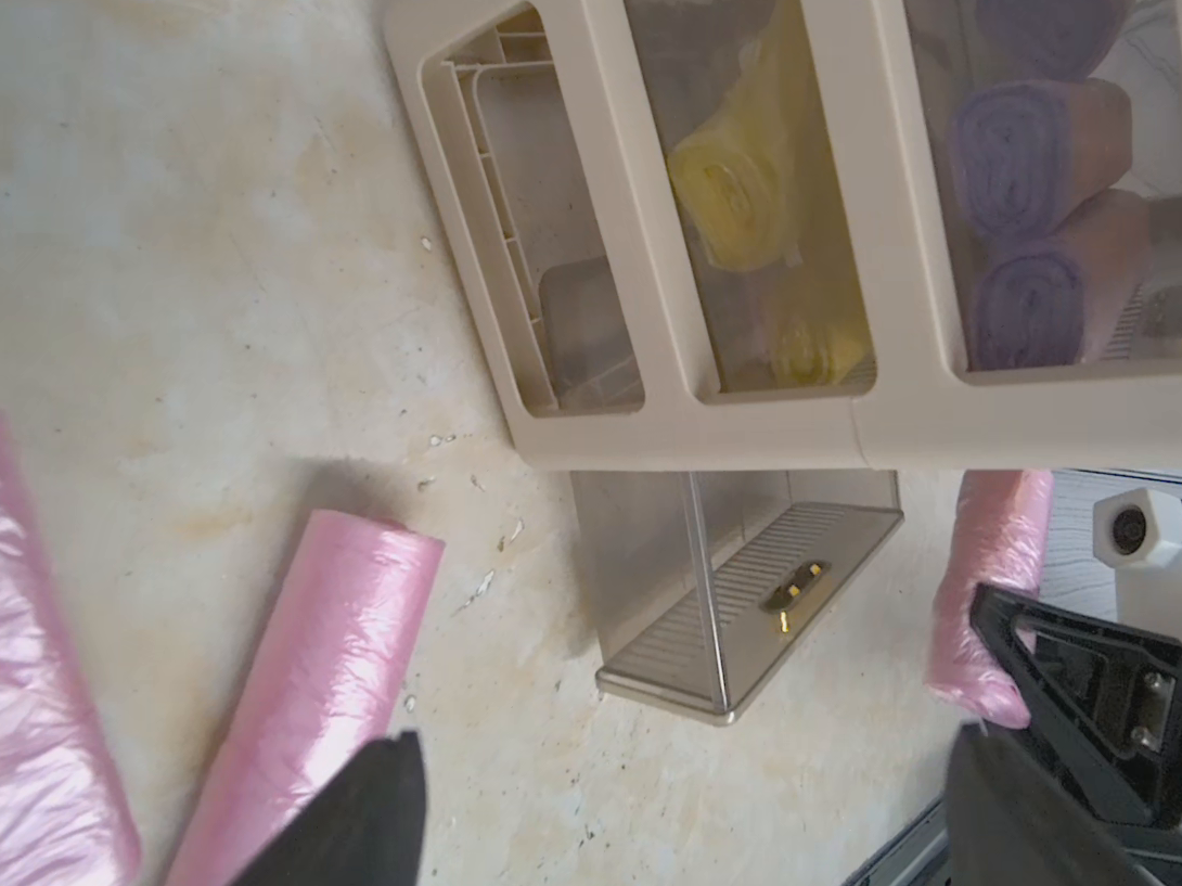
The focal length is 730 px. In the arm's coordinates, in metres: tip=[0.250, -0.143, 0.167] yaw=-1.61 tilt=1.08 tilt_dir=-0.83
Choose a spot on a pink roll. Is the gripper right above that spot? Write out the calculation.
Pink roll: at (341, 634)
Spot straight below the gripper: (181, 632)
Error right in the image ≈ 0.028 m
Error up in the image ≈ -0.002 m
Image right, in the arm's axes = (cos(yaw), sin(yaw)) = (cos(-1.61), sin(-1.61)) = (-0.039, -0.999)
Image up, in the arm's axes = (-sin(yaw), cos(yaw)) = (0.999, -0.039)
Move = error right × image right + error up × image up = 0.028 × (-0.039, -0.999) + (-0.002) × (0.999, -0.039) = (-0.003, -0.028) m
New position = tip + move = (0.250, -0.143) + (-0.003, -0.028) = (0.247, -0.171) m
Length of the move = √((-0.003)² + (-0.028)²) = 0.028 m
Lined up (within 0.02 m)? 0.028 ≥ 0.02, so no
